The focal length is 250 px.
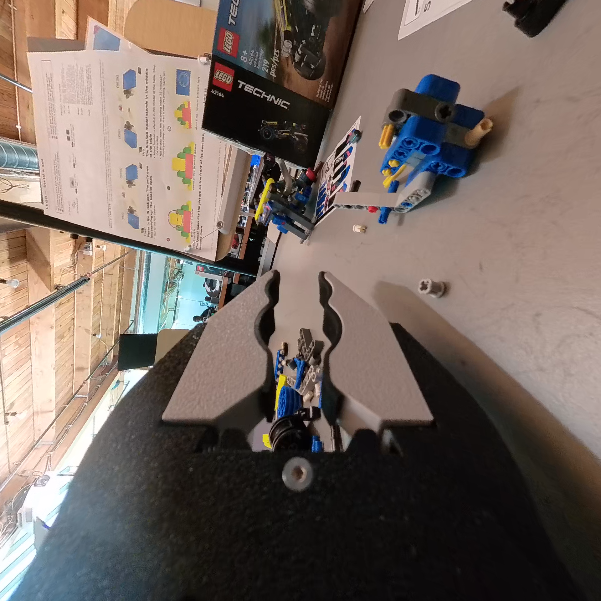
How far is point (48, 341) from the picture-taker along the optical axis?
417.0 cm

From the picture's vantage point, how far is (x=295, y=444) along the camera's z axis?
0.183 m

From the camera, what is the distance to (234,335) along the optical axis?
0.294 feet

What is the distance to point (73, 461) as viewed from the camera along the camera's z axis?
4684 millimetres

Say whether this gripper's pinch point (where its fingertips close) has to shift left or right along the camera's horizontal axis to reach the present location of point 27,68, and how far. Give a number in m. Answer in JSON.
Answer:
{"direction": "left", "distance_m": 3.079}

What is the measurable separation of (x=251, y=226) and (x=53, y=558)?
1.805 metres

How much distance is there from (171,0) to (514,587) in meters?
0.595

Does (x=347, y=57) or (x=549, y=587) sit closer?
(x=549, y=587)

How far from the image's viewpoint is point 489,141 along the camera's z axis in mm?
100

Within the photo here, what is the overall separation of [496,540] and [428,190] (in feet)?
0.375

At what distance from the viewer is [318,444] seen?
0.174 m

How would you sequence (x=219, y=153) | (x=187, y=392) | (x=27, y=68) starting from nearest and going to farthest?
(x=187, y=392) < (x=219, y=153) < (x=27, y=68)

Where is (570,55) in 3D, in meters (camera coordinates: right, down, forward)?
(0.085, -0.077, 0.079)

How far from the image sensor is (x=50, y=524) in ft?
11.927

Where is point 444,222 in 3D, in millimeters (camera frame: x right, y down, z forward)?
(65, -35, 113)

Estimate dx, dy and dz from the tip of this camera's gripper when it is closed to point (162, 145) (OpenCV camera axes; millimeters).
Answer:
(-224, -237, 256)

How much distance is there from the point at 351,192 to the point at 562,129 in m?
0.091

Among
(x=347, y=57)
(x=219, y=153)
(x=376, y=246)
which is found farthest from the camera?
(x=219, y=153)

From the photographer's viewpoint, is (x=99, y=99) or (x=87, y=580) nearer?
(x=87, y=580)

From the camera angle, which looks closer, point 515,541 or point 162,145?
point 515,541

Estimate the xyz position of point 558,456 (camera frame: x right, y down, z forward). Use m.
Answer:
(0.066, 0.040, 0.064)

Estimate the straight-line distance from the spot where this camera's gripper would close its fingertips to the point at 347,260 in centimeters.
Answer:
6.0

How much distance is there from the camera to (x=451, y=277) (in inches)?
4.10

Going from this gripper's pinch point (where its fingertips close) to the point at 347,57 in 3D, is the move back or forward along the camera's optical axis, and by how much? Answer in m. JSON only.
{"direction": "forward", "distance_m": 0.141}

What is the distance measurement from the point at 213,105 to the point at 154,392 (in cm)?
32.2

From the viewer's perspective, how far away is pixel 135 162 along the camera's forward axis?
42.9 cm

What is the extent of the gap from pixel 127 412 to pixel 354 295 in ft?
0.293
